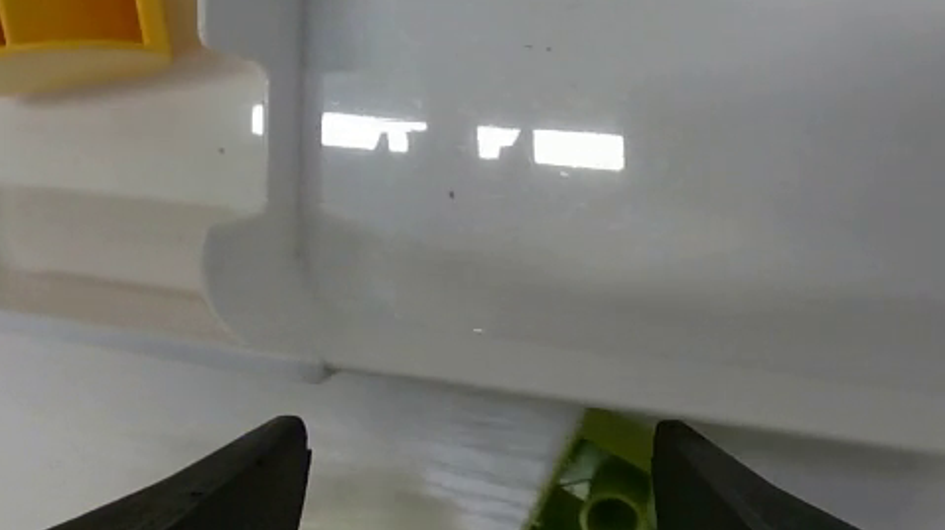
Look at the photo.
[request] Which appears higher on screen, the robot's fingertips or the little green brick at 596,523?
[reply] The robot's fingertips.
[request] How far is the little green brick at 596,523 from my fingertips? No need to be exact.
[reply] About 34 mm.
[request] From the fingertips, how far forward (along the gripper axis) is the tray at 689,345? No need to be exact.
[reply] About 25 mm.
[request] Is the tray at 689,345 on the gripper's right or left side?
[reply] Right.
